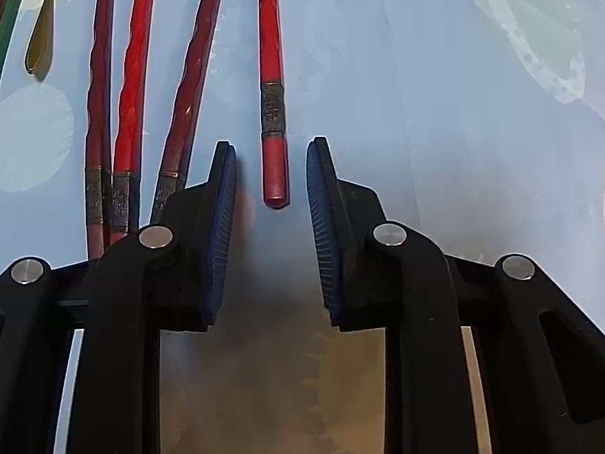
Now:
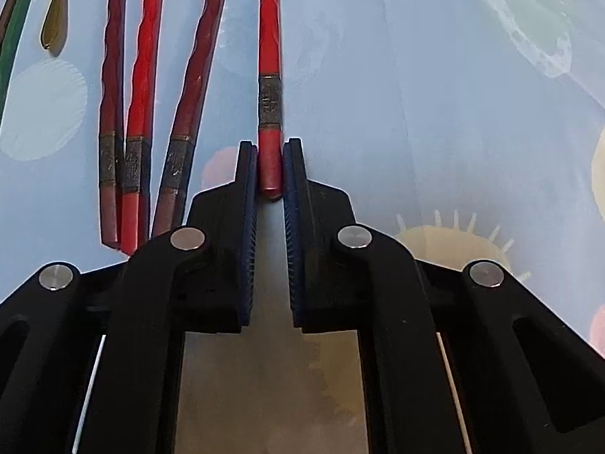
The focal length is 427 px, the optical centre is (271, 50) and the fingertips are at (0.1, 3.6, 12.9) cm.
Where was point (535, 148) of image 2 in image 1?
[546, 178]
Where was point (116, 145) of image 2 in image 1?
[103, 180]
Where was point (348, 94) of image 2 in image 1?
[350, 122]
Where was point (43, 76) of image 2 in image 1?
[29, 102]
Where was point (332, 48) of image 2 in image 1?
[333, 71]
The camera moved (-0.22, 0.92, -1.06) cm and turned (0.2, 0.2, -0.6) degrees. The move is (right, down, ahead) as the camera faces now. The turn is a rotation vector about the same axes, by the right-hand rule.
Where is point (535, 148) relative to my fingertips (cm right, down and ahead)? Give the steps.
Match in image 1: (546, 178)
Lens distortion: too large to triangulate
Depth ≈ 11.9 cm
Right of the camera ≈ 8.7 cm
Down from the camera ≈ 3.2 cm
Offset = (right, down, depth) − fingertips = (8.7, 3.2, 11.9) − (0.1, 3.6, 12.9) = (8.6, -0.4, -1.0) cm
Is that point where the fingertips would close? no
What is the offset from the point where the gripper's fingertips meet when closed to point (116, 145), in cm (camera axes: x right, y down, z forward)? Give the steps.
Match in image 1: (103, 180)
Lens distortion: too large to triangulate
Depth ≈ 14.0 cm
Right of the camera ≈ -5.4 cm
Down from the camera ≈ 3.3 cm
Offset = (right, down, depth) − fingertips = (-5.4, 3.3, 14.0) − (0.1, 3.6, 12.9) = (-5.5, -0.3, 1.1) cm
Is that point where the fingertips would close? no
